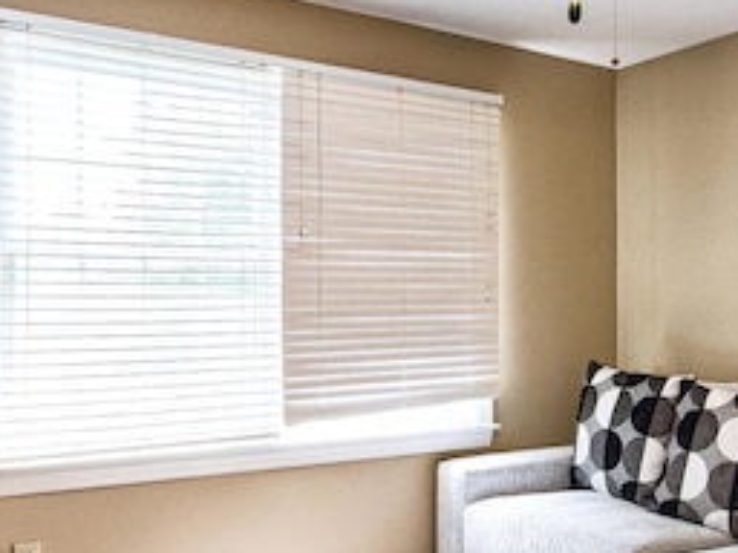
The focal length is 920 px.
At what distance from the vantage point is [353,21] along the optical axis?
357 cm

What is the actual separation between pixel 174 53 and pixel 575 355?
215 cm

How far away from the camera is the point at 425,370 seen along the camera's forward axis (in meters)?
3.68

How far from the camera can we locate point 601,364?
160 inches

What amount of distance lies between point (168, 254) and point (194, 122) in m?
0.46

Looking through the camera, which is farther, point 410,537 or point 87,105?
point 410,537

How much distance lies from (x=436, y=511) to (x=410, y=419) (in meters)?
0.38

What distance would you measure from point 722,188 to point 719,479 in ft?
4.32

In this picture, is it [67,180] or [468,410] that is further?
[468,410]

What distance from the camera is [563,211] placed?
4090mm

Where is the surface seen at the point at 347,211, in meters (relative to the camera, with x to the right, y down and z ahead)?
(-0.07, -0.25, 3.48)

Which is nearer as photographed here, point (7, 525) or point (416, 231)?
point (7, 525)

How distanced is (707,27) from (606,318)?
4.52 feet

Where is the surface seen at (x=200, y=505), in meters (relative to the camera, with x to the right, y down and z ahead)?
(-0.56, 0.77, 3.22)

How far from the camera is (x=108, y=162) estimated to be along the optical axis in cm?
305

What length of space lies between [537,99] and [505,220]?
580 millimetres

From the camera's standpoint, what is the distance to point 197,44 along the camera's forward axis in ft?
10.5

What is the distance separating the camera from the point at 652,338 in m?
4.05

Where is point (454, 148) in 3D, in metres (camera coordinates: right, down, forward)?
(0.36, -0.53, 3.76)

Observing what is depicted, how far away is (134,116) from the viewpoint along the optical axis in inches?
122

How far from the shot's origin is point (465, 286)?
3789mm
